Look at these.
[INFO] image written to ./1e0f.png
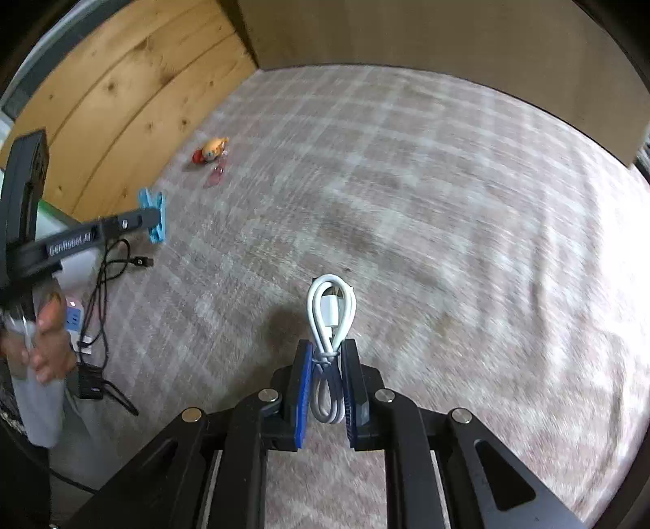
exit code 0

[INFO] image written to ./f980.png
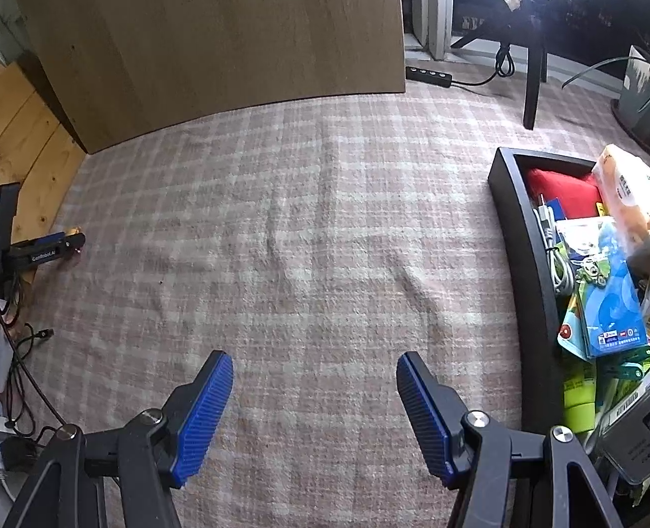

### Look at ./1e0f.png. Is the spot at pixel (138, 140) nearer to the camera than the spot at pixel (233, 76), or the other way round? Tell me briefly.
The spot at pixel (138, 140).

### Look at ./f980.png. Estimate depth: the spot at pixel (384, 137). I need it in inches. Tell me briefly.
That's 12.9 in.

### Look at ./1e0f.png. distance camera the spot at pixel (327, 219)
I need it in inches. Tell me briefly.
It's about 6.7 in away.

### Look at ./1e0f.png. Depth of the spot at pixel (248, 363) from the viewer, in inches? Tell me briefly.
It's roughly 6.1 in from the lens.

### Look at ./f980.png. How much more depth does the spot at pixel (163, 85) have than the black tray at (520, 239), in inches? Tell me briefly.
Just about 5.2 in.

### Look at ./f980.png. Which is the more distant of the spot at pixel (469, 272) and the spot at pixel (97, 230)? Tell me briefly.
The spot at pixel (97, 230) lies farther out.

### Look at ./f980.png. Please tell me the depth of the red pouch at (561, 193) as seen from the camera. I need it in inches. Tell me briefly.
Roughly 8.6 in.

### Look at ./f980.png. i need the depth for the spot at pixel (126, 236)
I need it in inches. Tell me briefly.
It's roughly 12.8 in from the lens.

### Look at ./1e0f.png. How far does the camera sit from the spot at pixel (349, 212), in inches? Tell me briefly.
The depth is 6.5 in.

